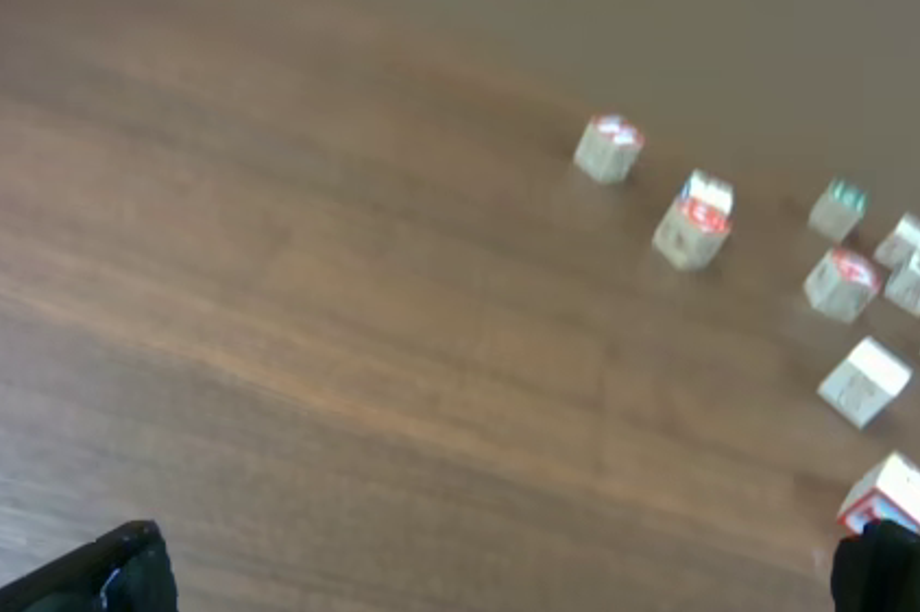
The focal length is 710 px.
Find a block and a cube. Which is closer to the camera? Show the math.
Block: at (870, 375), depth ≈ 37.1 cm
Cube: at (842, 284), depth ≈ 45.1 cm
Compare the depths: 37.1 < 45.1
Closer: block
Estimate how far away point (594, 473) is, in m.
0.293
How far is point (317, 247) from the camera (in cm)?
33.1
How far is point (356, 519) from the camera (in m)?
0.239
